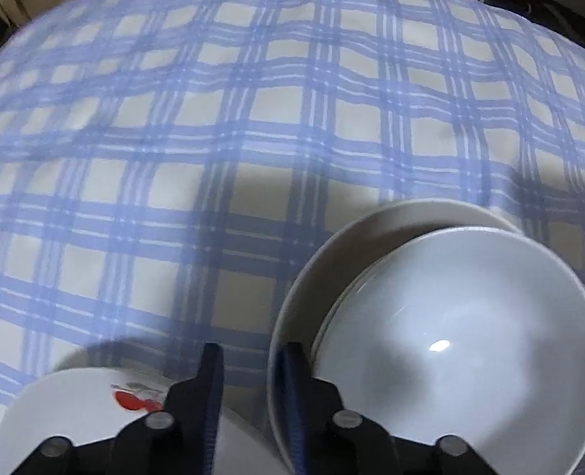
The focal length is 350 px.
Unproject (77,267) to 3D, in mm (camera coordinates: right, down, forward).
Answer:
(-122, 15, 172)

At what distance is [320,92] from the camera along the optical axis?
8.05 inches

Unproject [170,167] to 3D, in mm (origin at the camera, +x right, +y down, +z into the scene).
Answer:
(-69, -41, 189)

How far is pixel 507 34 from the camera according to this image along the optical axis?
0.755ft

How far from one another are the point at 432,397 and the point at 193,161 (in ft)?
0.576

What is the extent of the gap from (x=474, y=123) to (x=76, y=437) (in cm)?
29.7

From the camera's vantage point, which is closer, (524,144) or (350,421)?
(350,421)

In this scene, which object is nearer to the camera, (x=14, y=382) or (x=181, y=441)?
(x=181, y=441)

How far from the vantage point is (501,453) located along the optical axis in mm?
120

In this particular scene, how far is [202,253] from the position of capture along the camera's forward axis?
0.566ft

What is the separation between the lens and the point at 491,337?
0.455ft

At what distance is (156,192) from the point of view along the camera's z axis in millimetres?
185

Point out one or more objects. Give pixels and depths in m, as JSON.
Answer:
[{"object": "plate", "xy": [402, 214], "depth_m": 0.133}]

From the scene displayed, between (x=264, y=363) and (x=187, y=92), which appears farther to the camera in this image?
(x=187, y=92)

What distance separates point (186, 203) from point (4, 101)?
0.246m

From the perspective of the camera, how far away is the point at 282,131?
194 millimetres

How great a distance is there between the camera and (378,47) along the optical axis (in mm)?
220

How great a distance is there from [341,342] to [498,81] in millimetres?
224
